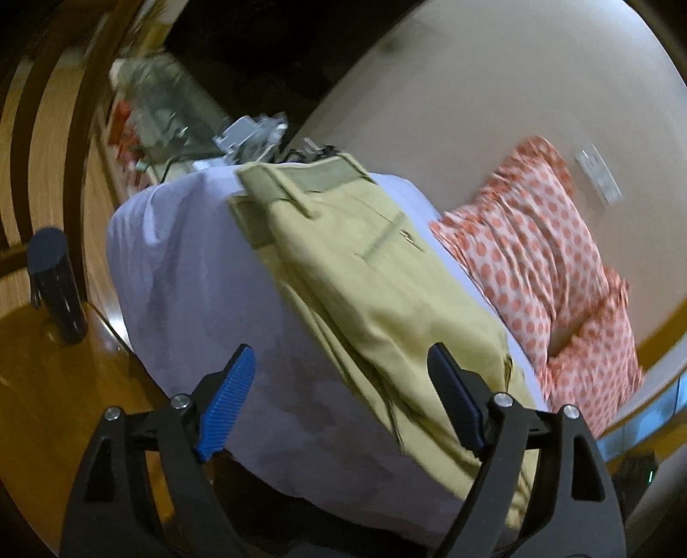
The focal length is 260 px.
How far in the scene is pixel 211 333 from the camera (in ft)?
0.609

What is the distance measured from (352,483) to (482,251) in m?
0.460

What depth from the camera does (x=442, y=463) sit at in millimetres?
137

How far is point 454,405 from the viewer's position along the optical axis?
7.9 centimetres

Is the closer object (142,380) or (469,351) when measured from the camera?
(469,351)

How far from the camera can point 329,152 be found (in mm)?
727

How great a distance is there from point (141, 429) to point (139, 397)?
0.350 m

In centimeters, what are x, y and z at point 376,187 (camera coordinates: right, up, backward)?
(3.4, 9.4, -25.4)

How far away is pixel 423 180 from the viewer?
0.664 meters

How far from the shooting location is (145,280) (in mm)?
186

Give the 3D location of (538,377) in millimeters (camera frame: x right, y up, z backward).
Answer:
(490, -243, -492)

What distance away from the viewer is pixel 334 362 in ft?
0.441

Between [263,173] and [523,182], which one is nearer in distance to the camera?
[263,173]

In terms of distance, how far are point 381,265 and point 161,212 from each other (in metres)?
0.171

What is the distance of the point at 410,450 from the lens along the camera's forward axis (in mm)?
131

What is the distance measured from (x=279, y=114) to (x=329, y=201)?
56.4 cm

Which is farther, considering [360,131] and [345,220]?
[360,131]

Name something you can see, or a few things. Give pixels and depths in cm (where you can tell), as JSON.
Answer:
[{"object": "dark bottle", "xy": [56, 287]}, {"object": "cluttered shelf", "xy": [171, 112], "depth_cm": 59.6}, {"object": "white-sheeted bed", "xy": [193, 275], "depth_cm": 17.4}]
